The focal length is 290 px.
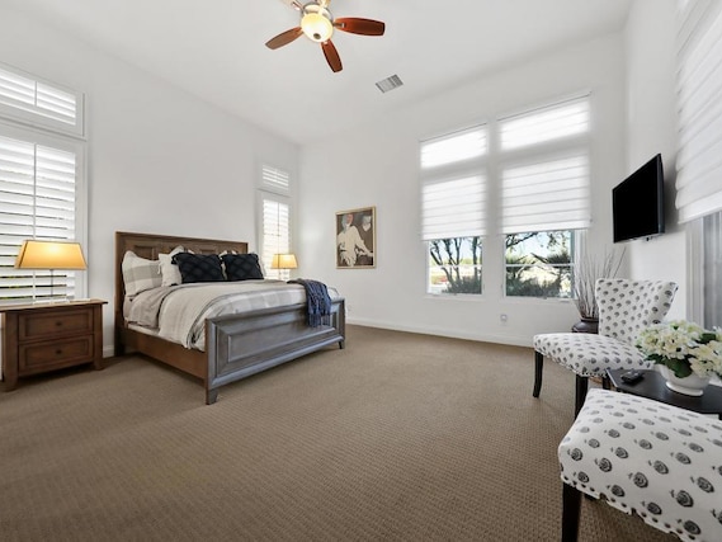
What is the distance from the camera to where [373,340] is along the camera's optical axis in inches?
152

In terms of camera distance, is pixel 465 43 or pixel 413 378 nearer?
pixel 413 378

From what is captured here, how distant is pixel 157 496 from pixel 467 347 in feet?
9.99

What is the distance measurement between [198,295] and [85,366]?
1632 millimetres

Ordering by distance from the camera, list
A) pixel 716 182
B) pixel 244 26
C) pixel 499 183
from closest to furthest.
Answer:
pixel 716 182
pixel 244 26
pixel 499 183

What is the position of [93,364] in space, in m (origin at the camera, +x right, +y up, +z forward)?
(-2.56, -0.91, 2.95)

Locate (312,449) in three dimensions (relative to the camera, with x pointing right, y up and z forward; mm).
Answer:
(-253, -971, 1601)

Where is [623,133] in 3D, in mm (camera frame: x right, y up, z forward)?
(2724, 1415, 2886)

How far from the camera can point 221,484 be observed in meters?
1.37

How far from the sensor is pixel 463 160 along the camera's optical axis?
3864mm

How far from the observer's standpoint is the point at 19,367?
2467 mm

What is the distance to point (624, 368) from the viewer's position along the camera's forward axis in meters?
1.51

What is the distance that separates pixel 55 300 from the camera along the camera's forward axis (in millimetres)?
2894

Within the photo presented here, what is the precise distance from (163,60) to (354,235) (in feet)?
10.5

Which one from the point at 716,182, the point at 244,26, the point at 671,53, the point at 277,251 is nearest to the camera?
the point at 716,182

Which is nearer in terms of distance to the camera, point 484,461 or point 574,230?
point 484,461

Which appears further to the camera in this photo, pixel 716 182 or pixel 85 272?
pixel 85 272

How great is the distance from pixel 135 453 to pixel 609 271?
4184 mm

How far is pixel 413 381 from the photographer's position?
8.21 ft

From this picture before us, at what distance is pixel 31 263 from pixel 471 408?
3.50 metres

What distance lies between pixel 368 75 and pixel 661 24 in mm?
2698

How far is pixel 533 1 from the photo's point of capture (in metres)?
2.57

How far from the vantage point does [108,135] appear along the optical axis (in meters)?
3.40
